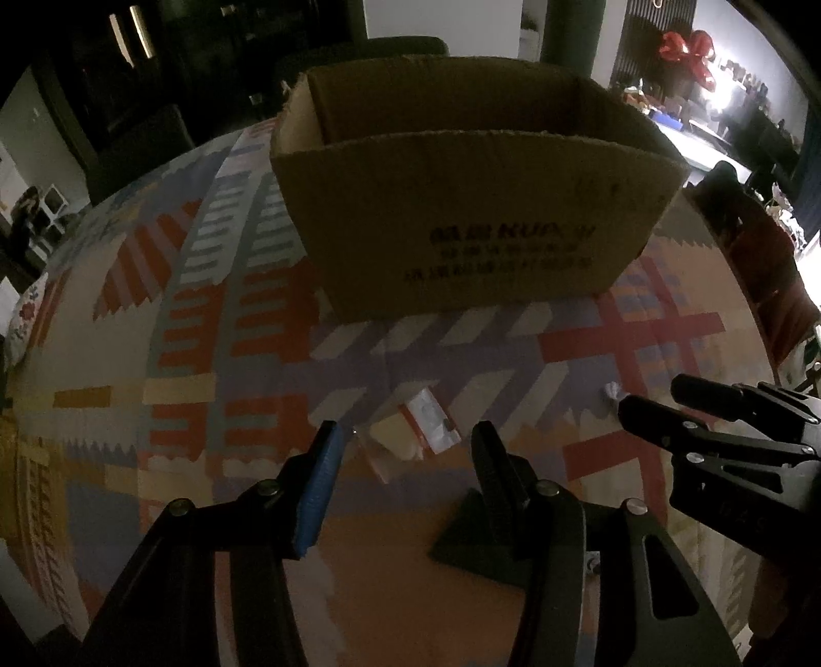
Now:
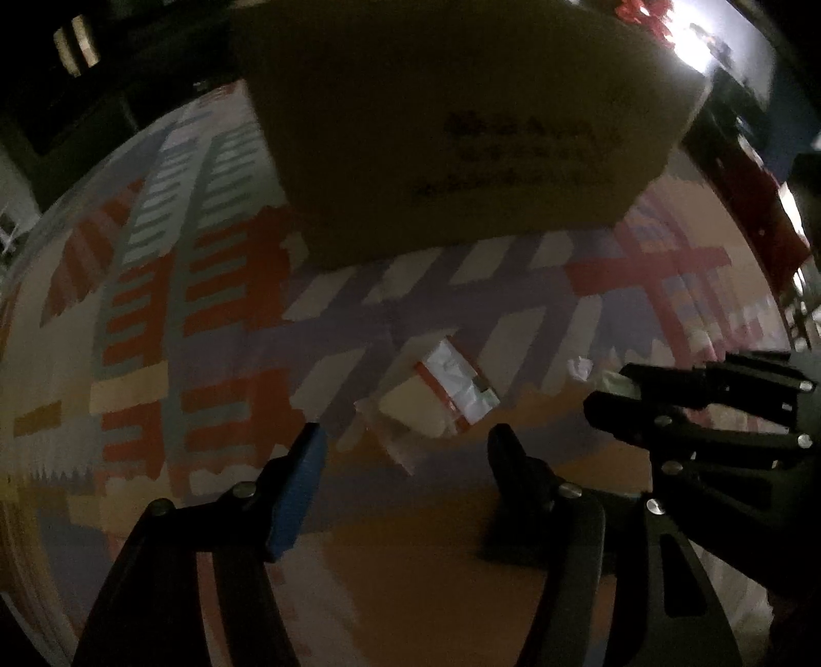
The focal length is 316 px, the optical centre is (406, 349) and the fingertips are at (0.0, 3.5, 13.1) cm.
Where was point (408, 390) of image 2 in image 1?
[392, 423]
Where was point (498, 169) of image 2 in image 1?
[478, 261]
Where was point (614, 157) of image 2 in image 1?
[587, 246]
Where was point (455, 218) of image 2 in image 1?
[446, 294]
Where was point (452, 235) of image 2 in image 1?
[447, 304]
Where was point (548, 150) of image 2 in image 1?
[522, 246]
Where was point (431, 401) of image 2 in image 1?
[407, 433]
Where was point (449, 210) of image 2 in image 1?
[441, 289]
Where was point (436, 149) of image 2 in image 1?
[426, 251]
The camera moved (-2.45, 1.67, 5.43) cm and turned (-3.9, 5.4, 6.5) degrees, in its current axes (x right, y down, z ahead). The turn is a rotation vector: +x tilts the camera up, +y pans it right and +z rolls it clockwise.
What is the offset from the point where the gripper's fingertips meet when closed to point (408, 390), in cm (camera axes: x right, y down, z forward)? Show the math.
In image 1: (392, 423)
Lens distortion: small
With the camera's turn undone = (392, 423) rotated by (3.9, -5.4, -6.5) degrees = (370, 404)
Parallax in x = 370 - 408 = -38 px
Pixels from centre = 370 - 406 = -36 px
Depth = (focal length · move right - pixels from centre · move ahead) / parallax = (316 · (-2.45) - (-36) · 5.43) / (-38) = (-774.2 - (-195.48)) / (-38) = -578.72 / (-38) = 15.2 cm
Right of the camera = (x - centre x) · depth / focal length = (408 - 406) · 15.2 / 316 = 0.1 cm
Down from the camera = (y - centre y) · depth / focal length = (390 - 349) · 15.2 / 316 = 2.0 cm
Offset = (right, down, depth) - fingertips = (0.1, 2.0, 15.2) - (0.0, 3.5, 13.1) = (0.1, -1.5, 2.1) cm
Between the fingers? no
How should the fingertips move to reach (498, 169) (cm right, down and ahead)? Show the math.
In image 1: (478, 261)
Lens distortion: too large to triangulate
Depth by eye ≈ 12.9 cm
Right of the camera ≈ 4.4 cm
Down from the camera ≈ -8.6 cm
Offset = (right, down, depth) - fingertips = (4.4, -8.6, 12.9) - (0.0, 3.5, 13.1) = (4.4, -12.1, -0.2) cm
Between the fingers? no
